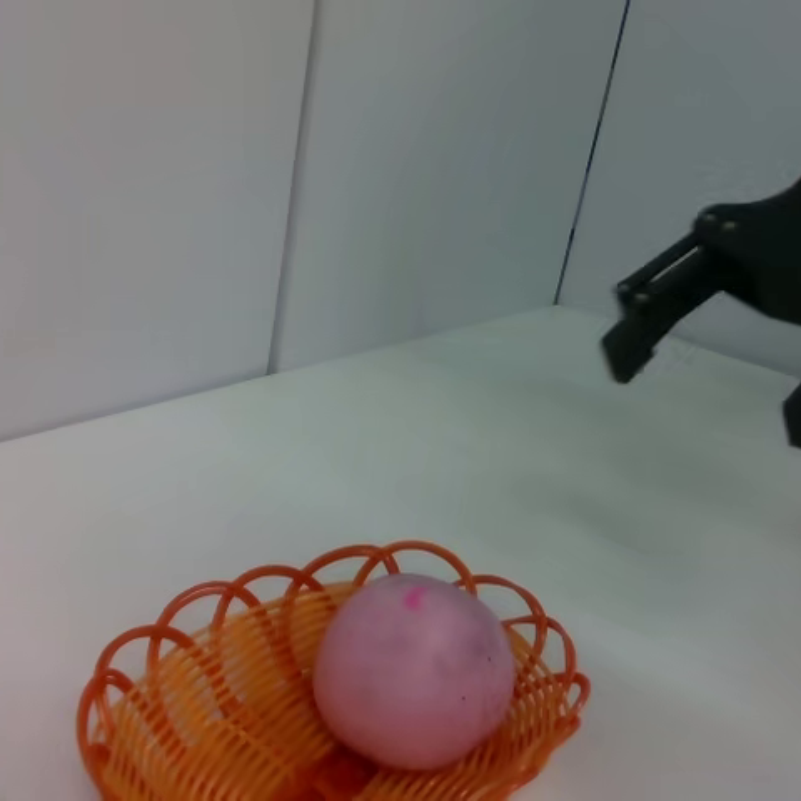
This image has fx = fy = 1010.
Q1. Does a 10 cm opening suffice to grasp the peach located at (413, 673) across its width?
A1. yes

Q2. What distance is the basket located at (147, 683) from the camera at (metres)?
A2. Looks like 0.301 m.

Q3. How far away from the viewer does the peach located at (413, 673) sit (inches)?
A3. Depth: 12.0 in.

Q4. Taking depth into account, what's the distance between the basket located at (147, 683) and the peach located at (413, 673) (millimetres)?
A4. 78 mm

